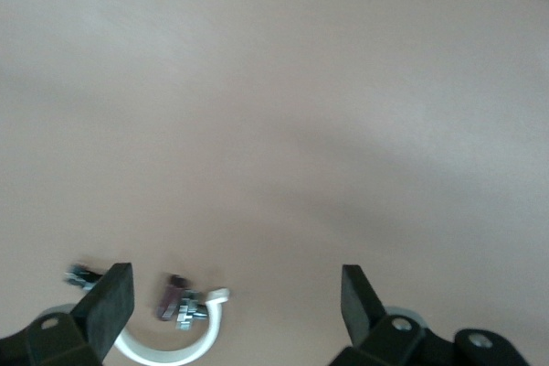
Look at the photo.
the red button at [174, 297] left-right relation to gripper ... left
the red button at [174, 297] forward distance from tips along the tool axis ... 0.33 metres
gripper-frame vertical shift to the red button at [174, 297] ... 0.18 metres down
